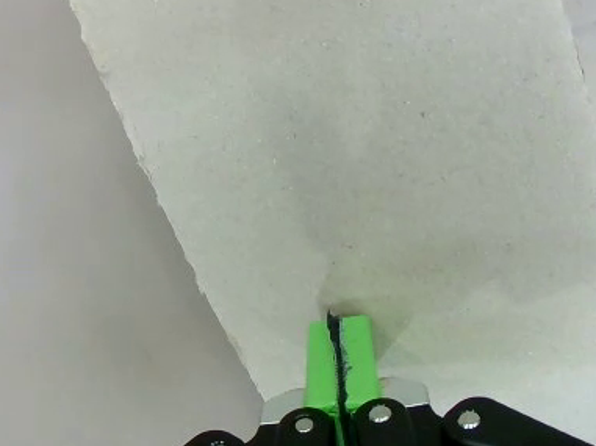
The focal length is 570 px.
Work out how far pixel (593, 345) is from the camera's viewpoint. Use millimeters. Answer: 132 millimetres
Which has more distance from the camera: pixel (280, 187) or pixel (50, 89)? Answer: pixel (50, 89)
Need depth of pixel (413, 66) from the camera. Use millimeters. Answer: 114 millimetres
From where the camera sits, does pixel (35, 431) lie nearer than pixel (507, 435)? Answer: no
What's the as-the-crow-flies distance from pixel (593, 345) to pixel (538, 80) (millimeters)? Answer: 71 millimetres
Estimate how far from the lens pixel (538, 80) is. Use millimeters. Answer: 108 millimetres
What's the distance between pixel (413, 66) and pixel (35, 431) (millimeters)? Answer: 316 millimetres
